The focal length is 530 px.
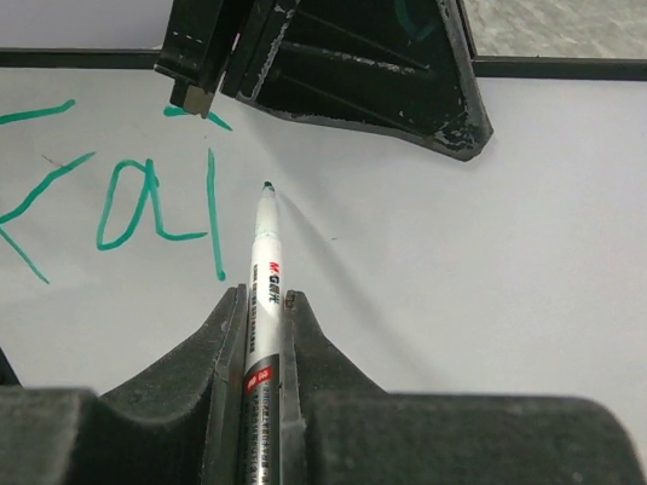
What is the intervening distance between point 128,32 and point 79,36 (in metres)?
0.05

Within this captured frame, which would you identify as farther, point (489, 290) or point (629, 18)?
point (629, 18)

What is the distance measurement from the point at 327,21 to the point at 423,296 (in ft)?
0.41

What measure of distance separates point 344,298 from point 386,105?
0.09m

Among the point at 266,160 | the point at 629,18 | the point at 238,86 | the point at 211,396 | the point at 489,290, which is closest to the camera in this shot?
the point at 211,396

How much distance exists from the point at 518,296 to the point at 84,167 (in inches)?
7.10

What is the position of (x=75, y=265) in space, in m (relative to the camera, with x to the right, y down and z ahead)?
(-0.109, 0.010, 0.224)

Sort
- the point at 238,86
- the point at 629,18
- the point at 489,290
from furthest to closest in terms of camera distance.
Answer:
the point at 629,18
the point at 489,290
the point at 238,86

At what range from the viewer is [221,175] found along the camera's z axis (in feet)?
0.63

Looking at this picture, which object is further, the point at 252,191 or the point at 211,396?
the point at 252,191

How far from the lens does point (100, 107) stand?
17.8 centimetres

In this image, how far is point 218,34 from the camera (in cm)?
12.1

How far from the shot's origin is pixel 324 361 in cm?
9.4

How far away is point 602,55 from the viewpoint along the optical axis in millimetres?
543

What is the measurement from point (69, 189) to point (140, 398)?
6.02 inches

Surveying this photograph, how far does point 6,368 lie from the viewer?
0.905ft

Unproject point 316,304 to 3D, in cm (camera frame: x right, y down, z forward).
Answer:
(-0.4, 2.7, 23.0)

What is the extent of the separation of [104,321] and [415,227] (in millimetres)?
153

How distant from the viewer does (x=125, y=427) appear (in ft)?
0.14

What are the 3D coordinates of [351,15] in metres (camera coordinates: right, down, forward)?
(0.007, -0.060, 0.137)

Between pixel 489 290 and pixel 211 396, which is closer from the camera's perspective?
pixel 211 396

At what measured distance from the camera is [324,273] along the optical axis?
0.719ft

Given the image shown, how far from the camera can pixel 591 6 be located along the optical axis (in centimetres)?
57.1
